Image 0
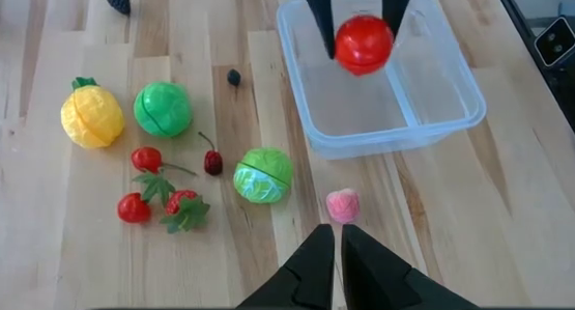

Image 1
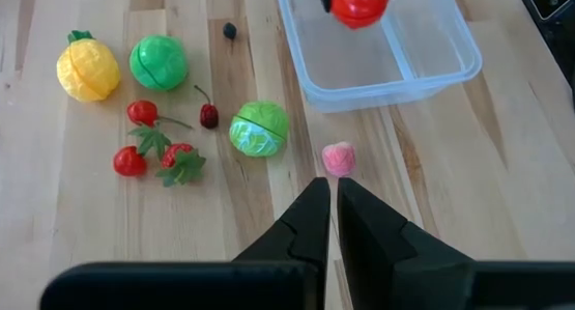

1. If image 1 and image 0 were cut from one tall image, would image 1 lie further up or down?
down
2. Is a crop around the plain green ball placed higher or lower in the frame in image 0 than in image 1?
lower
